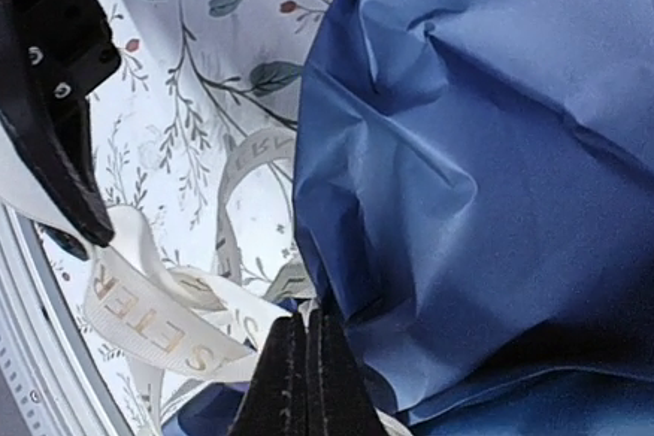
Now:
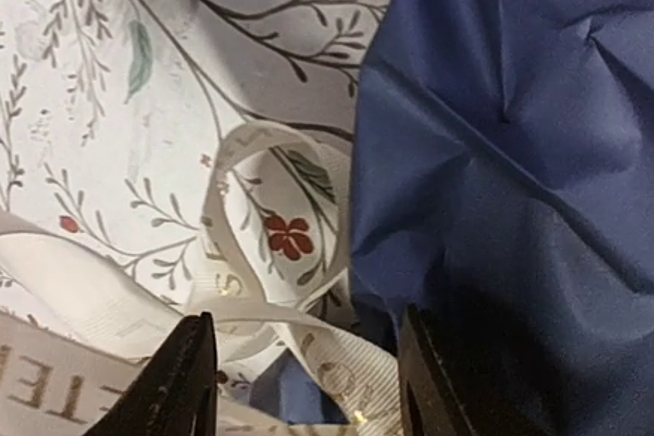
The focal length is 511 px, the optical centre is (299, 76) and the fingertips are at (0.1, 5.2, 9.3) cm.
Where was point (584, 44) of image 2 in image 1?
[423, 39]
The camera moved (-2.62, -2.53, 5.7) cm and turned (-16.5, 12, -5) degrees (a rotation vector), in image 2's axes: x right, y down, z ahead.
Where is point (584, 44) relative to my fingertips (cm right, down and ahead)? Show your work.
Same point in image 1: (423, 39)
Lens distortion: too large to triangulate
Estimated depth ≈ 7.4 cm
Right of the camera ≈ 4.6 cm
Down from the camera ≈ -0.5 cm
Offset = (right, down, depth) - fingertips = (4.6, -0.5, 7.4) - (0.1, 5.2, 9.3) = (4.5, -5.7, -1.9) cm
Between the fingers? no
